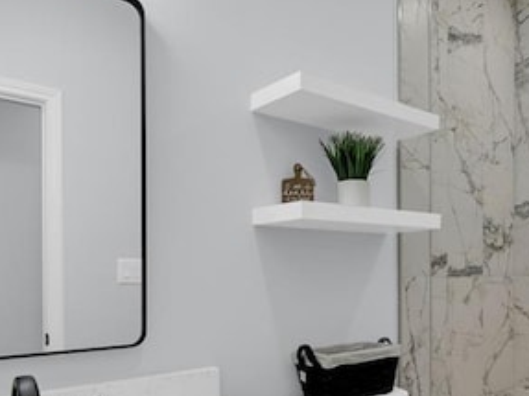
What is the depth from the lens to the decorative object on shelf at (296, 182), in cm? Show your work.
Edges: (298, 162), (298, 201)
Real size across the view ≈ 12.5 cm
Apparent size = 201 - 162 = 39 px
Focal length ≈ 530 px
Distance = focal length * real size / apparent size = 530 * 12.5 / 39 = 169.9 cm
